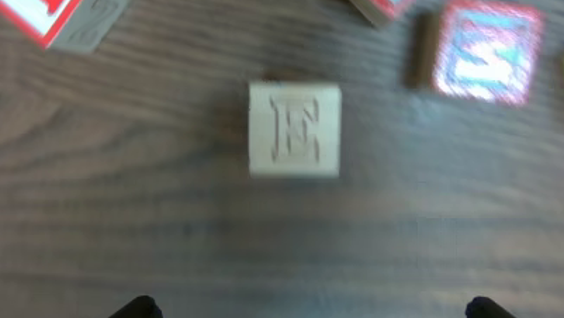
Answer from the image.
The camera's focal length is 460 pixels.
**Grasp planning: width of the pale block at <296, 110> (mm)? Format: JSON**
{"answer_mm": 30}

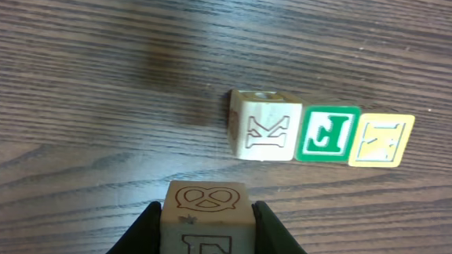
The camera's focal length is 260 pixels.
**Grasp planning: width of the green-faced block at <329, 121> (mm)? Format: JSON**
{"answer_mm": 28}

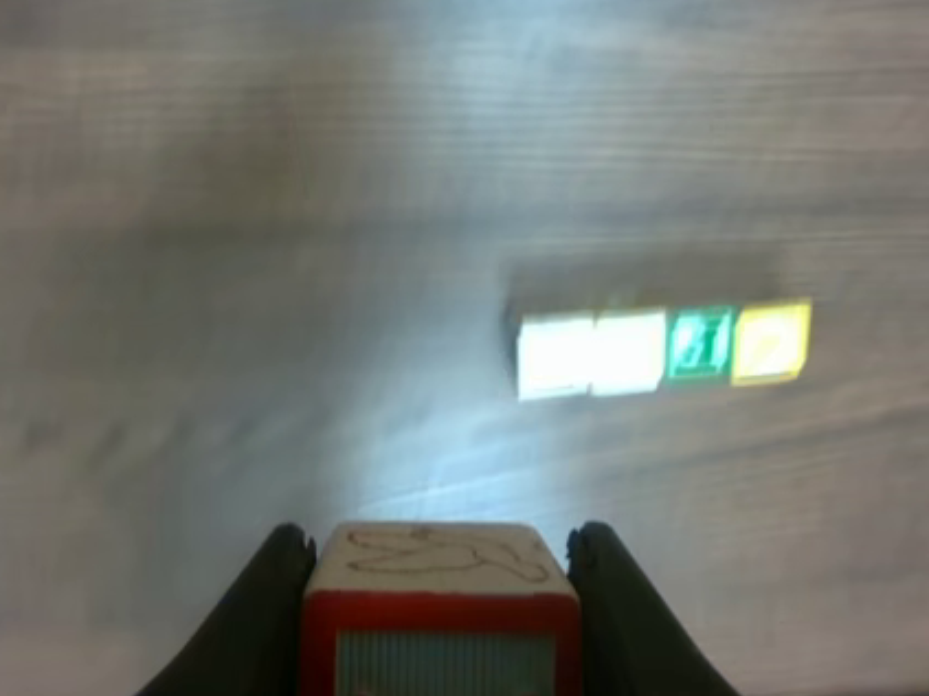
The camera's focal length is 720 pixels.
**Grasp planning: width of the yellow-faced cube (mm)? Format: JSON**
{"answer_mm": 31}

